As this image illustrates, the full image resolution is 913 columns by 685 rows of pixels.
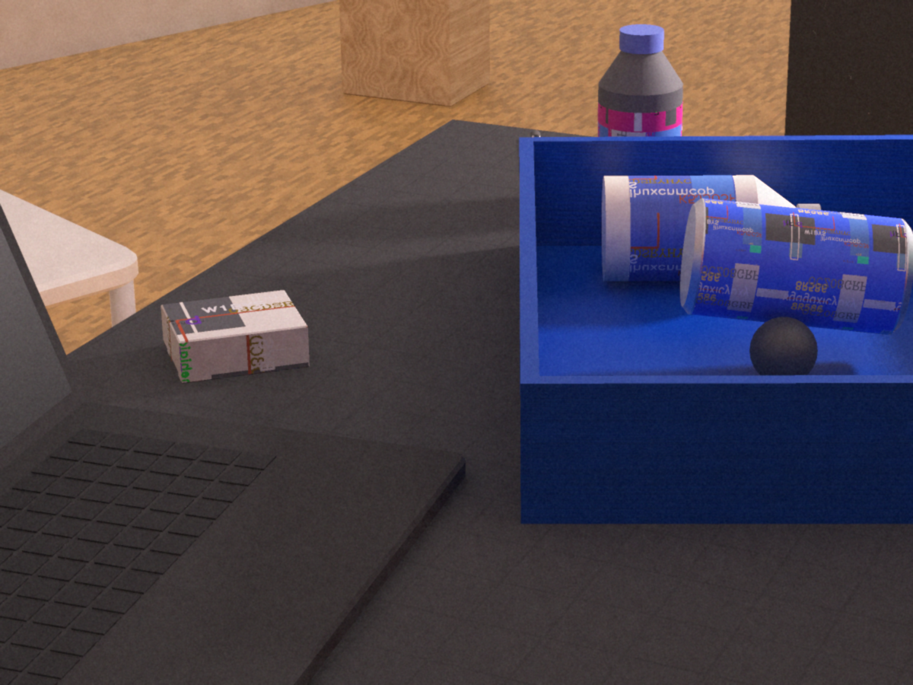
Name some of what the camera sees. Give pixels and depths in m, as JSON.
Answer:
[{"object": "ball", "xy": [783, 348], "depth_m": 1.157}, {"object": "box", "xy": [234, 336], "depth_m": 1.197}]

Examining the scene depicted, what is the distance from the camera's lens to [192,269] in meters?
3.638

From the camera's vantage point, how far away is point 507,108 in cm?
452.7

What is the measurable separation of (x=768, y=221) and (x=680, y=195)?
13.3 cm

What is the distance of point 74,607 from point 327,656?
118mm

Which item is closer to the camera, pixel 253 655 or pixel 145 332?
pixel 253 655

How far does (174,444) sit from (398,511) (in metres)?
0.142

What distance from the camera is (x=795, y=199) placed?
1376 mm

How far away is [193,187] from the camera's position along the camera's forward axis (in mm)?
4056

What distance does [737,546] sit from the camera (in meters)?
1.010

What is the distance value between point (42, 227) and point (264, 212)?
1.463 metres

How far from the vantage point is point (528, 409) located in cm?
101.1

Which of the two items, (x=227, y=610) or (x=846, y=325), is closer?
(x=227, y=610)

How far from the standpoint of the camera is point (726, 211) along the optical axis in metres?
1.173

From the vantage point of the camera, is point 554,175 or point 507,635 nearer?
point 507,635

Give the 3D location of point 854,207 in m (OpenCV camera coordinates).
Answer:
(0.260, -0.088, 1.378)

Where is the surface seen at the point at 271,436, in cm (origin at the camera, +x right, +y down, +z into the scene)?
(-9.6, 4.9, 110.3)

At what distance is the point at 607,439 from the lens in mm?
1015
